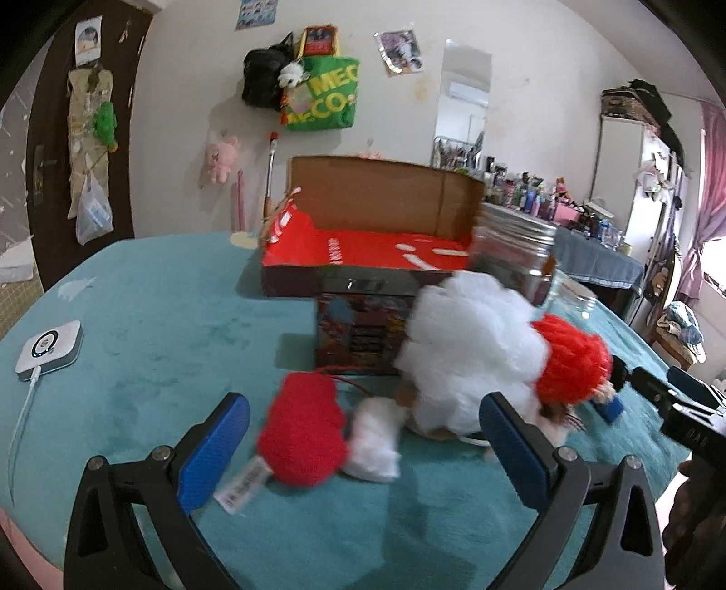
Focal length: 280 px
How much distance separates the camera from point (422, 359)? 13 centimeters
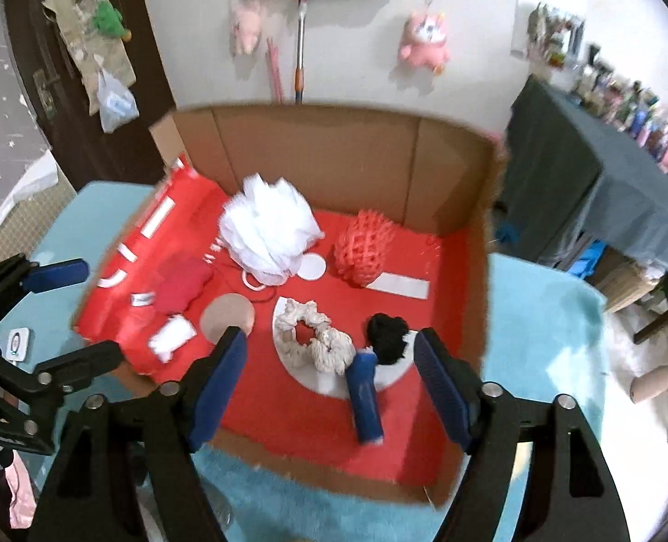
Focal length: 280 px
How much distance separates the camera from point (300, 397)? 22 centimeters
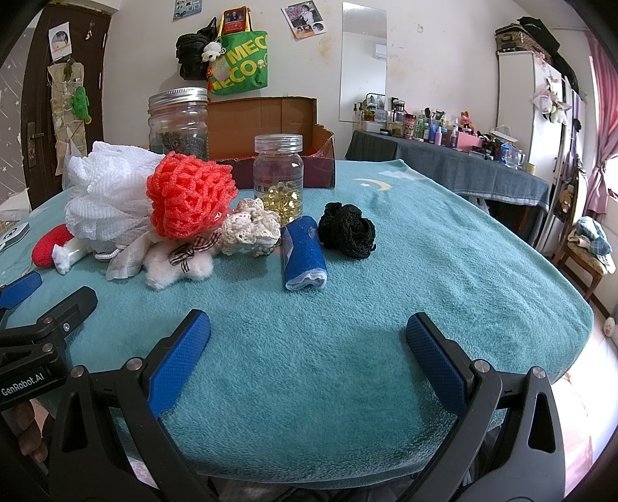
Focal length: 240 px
How much distance separates the camera from point (444, 367)? 7 centimeters
